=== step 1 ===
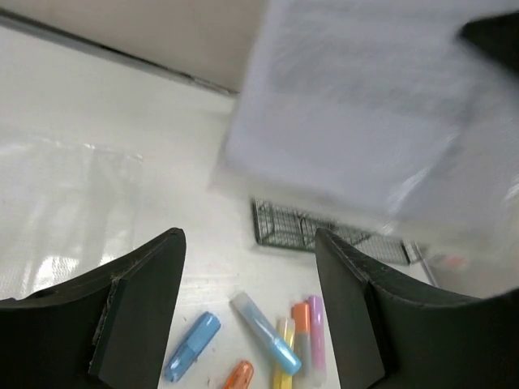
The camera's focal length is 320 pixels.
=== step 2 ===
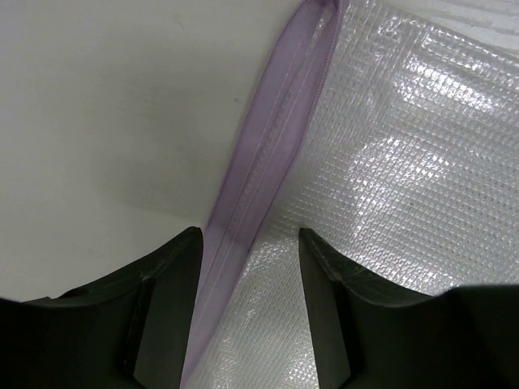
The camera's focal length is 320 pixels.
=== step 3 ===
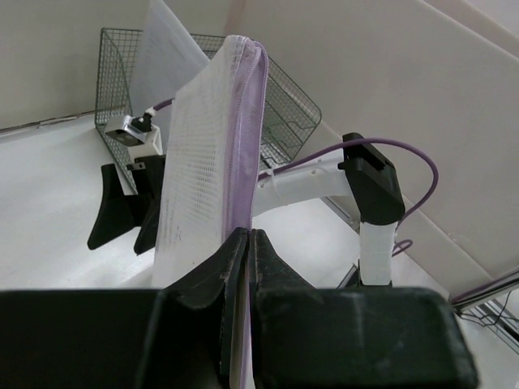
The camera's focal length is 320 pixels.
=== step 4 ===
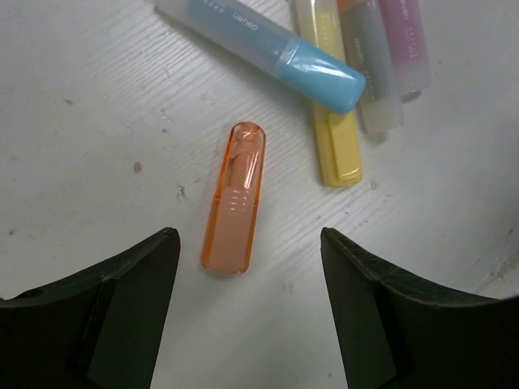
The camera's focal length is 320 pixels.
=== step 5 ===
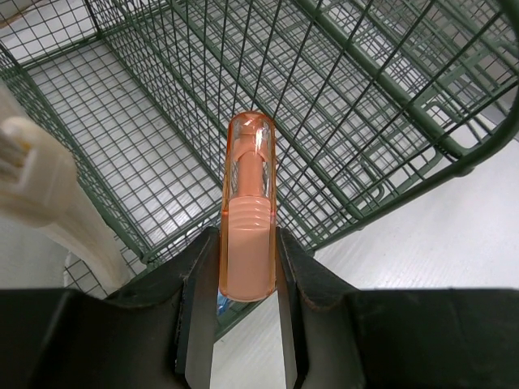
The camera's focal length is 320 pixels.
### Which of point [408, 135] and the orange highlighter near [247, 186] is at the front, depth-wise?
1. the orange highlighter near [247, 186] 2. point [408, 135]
1

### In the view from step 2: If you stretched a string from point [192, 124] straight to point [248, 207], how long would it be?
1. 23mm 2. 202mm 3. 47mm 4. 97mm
3

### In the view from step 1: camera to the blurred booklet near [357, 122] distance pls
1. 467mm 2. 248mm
2

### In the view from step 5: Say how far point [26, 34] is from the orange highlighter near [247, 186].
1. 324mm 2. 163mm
1

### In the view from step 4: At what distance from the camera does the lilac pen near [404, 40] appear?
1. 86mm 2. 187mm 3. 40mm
2

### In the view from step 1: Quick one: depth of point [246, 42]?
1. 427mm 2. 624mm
2

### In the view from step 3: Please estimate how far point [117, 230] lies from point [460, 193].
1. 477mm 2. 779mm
2

